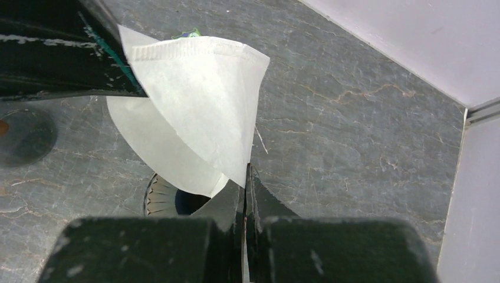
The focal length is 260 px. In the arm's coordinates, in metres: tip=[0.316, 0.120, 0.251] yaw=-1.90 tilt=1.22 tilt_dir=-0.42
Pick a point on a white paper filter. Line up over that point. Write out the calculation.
White paper filter: pixel (186, 127)
Spot straight below the gripper: (210, 205)
Gap right in the picture ≈ -0.035 m
Gap up in the picture ≈ 0.012 m
Picture right, in the arm's axes = (cos(yaw), sin(yaw)) = (cos(-1.90), sin(-1.90)) = (-0.323, -0.946)
Picture up, in the arm's axes = (-sin(yaw), cos(yaw)) = (0.946, -0.323)
Move = gap right × picture right + gap up × picture up = -0.035 × (-0.323, -0.946) + 0.012 × (0.946, -0.323) = (0.023, 0.029) m
New position = tip + move = (0.316, 0.120) + (0.023, 0.029) = (0.339, 0.149) m
Distance to move = √(0.023² + 0.029²) = 0.037 m
Lined up before moving (within 0.02 m)? 0.037 ≥ 0.02, so no
